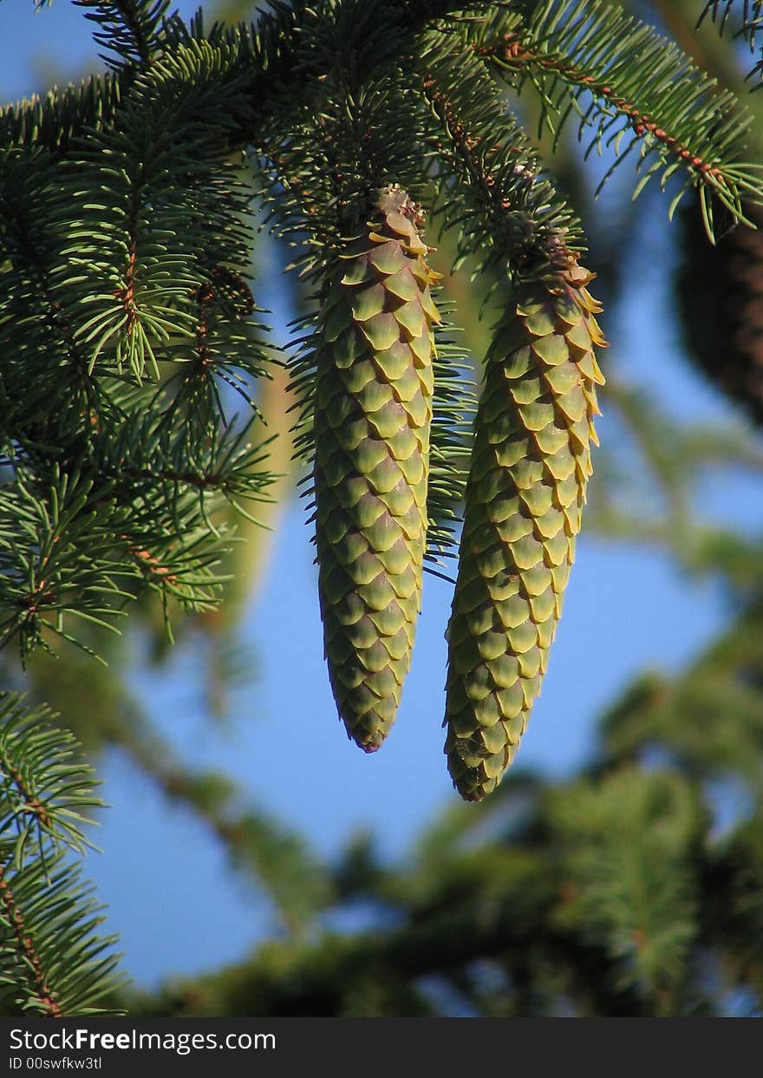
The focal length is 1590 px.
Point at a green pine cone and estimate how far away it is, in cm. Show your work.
Location: (374, 462)
Edge pixels: (361, 748), (387, 191)
Span in pixels = √((387 - 361)² + (748 - 191)²) = 558 px
Actual span ≈ 12.7 cm
Distance = focal length × actual span / span in pixels = 1590 × 12.7 / 558 = 36.2 cm
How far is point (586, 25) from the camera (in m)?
0.398
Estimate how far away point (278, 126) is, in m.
0.414
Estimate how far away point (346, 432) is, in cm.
36.1
